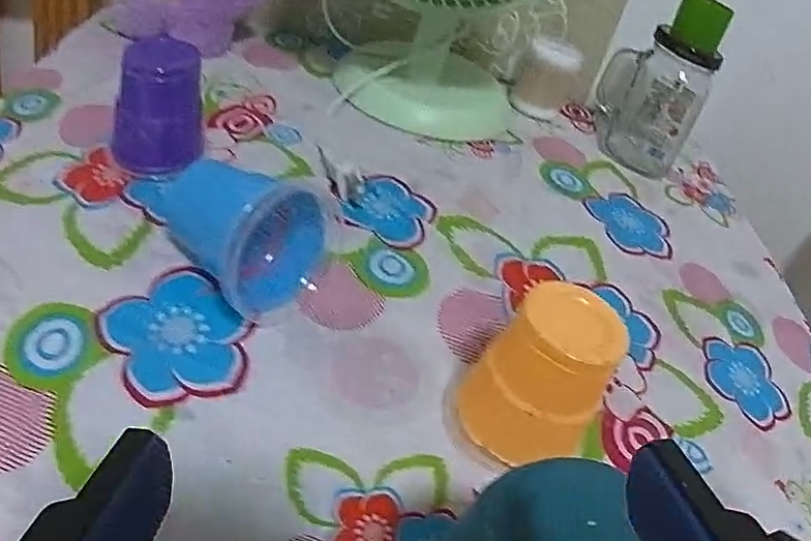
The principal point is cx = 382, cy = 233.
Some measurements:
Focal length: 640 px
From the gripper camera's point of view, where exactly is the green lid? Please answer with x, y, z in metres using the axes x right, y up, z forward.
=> (0.285, 0.223, 0.508)
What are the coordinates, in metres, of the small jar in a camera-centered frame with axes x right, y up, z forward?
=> (0.155, 0.188, 0.603)
